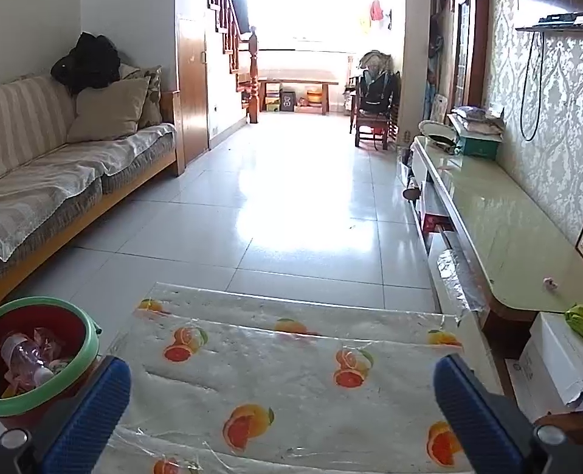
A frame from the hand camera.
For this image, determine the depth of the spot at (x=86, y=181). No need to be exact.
approximately 144 cm
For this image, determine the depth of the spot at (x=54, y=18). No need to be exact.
approximately 185 cm
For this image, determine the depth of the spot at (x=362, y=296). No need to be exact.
approximately 137 cm
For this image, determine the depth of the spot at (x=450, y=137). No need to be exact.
approximately 184 cm
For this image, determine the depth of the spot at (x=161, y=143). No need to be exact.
approximately 212 cm
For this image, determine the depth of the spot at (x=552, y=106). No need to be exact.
approximately 110 cm
